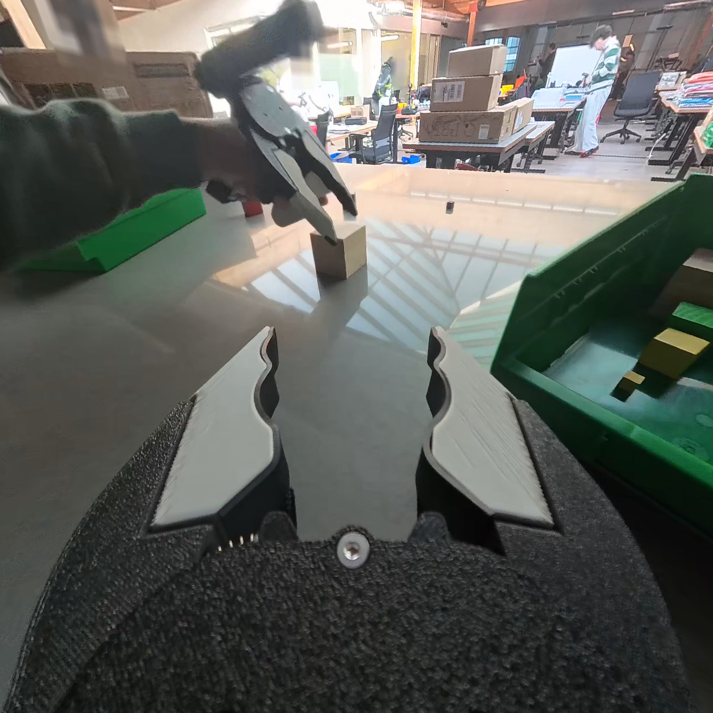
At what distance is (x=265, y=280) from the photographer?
390 mm

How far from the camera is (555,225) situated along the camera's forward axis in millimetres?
463

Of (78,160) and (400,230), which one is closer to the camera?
(78,160)

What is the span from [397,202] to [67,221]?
19.93 inches

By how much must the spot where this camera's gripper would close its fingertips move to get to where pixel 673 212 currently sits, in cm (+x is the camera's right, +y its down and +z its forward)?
(29.3, -11.8, 12.4)

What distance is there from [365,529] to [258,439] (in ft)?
0.393

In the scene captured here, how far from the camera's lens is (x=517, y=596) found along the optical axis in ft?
0.151

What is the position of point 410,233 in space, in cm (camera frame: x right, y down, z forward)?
(8.6, -19.6, 47.5)

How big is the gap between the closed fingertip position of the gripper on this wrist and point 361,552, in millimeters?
111

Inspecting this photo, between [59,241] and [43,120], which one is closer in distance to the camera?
[43,120]

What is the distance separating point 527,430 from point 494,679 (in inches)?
2.13

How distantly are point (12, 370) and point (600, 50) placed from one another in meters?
7.211

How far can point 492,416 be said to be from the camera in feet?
0.276

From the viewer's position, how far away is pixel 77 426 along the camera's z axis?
23.2cm

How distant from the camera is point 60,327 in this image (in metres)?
0.338

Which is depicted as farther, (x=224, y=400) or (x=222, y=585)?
(x=224, y=400)

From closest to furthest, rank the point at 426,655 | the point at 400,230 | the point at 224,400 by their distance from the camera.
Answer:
the point at 426,655, the point at 224,400, the point at 400,230

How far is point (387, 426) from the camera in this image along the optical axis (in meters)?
0.214

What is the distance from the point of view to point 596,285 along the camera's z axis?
23.1cm

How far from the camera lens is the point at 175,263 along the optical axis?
0.451 metres

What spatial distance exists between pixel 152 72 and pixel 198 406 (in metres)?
1.006

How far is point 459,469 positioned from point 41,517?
9.97 inches

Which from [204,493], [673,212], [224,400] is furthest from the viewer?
[673,212]

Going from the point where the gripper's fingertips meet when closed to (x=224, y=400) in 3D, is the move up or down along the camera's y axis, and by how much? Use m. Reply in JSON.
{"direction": "down", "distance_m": 0.028}

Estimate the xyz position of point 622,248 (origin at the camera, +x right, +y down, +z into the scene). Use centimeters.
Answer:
(20.3, -8.2, 22.8)

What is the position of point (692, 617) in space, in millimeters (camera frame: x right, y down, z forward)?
(148, 115, 132)

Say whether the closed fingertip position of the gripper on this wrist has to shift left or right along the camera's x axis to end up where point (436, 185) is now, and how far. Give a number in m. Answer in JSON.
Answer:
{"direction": "right", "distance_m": 0.179}
